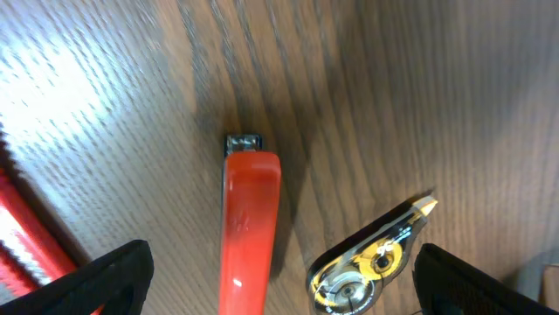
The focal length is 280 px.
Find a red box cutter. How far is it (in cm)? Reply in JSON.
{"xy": [253, 170], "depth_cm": 10.0}
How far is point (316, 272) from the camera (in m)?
0.17
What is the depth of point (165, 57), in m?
0.12
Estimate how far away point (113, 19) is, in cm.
10.7
